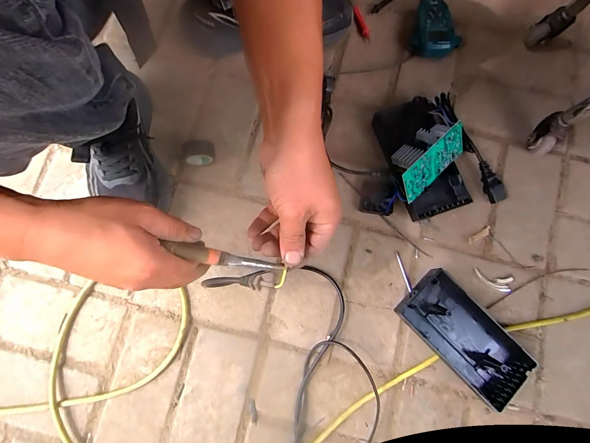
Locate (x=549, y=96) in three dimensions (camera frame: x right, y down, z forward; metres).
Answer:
(0.436, -0.214, 0.513)

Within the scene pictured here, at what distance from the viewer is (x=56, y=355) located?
0.421 meters

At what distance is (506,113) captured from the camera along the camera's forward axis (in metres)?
0.492

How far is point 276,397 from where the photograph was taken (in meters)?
0.418

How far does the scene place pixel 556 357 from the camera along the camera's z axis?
425mm

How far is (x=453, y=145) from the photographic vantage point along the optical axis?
43.3cm

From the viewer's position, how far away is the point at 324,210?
0.825 feet

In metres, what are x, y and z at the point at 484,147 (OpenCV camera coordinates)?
(0.309, -0.121, 0.489)

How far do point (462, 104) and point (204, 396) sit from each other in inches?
23.68

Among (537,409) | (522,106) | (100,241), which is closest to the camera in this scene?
(100,241)

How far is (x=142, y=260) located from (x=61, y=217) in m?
0.062

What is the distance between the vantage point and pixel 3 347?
42.4cm

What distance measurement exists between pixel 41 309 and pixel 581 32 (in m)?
1.008

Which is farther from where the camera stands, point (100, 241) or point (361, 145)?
point (361, 145)

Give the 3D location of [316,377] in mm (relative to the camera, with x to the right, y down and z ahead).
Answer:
(31, 223, 428)

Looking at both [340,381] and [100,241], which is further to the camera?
[340,381]

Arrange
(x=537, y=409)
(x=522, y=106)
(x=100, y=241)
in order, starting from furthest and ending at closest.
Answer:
(x=522, y=106)
(x=537, y=409)
(x=100, y=241)

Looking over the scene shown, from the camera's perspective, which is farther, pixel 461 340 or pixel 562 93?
pixel 562 93

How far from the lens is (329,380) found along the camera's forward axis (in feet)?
1.401

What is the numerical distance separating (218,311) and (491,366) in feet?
1.266

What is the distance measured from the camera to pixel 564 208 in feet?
1.529

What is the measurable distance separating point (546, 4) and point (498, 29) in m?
0.109

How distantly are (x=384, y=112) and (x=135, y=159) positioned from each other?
15.10 inches
